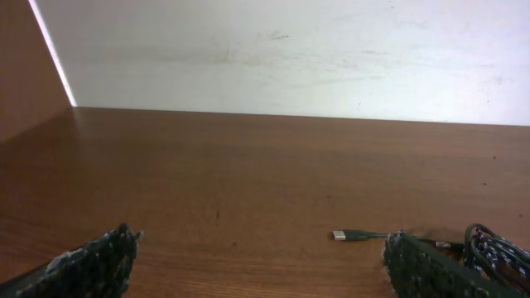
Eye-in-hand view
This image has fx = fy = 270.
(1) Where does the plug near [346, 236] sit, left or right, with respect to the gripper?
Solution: Right
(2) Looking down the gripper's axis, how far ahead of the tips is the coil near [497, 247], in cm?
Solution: Roughly 13.4 cm
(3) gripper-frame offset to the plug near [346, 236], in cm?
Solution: Right by 9.7 cm; down by 16.1 cm; forward by 17.0 cm
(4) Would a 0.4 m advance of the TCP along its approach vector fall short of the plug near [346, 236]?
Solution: No
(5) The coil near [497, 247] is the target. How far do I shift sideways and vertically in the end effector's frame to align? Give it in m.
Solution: Right by 0.242 m; down by 0.142 m
